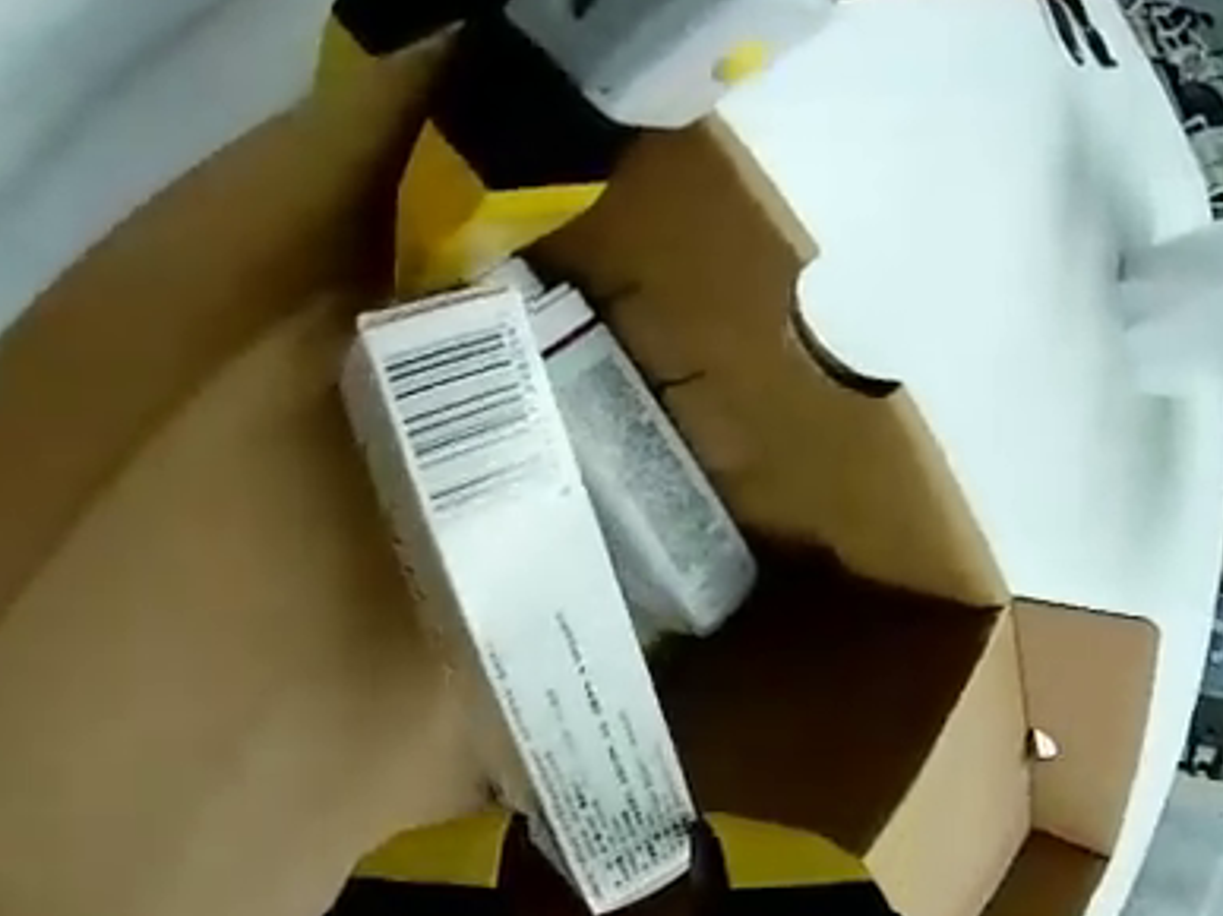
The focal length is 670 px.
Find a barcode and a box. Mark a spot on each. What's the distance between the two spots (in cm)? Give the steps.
Barcode: pixel (459, 390), depth: about 10.1 cm
Box: pixel (115, 690), depth: about 12.6 cm
Gap across the image: about 11.0 cm
Depth gap = 12.6 - 10.1 = 2.5 cm
Distance = sqrt(gap across the image^2 + depth gap^2) = sqrt(11.0^2 + 2.5^2) = 11.3 cm
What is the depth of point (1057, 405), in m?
0.32
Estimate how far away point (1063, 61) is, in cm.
40.6
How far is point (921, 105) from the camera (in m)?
0.27
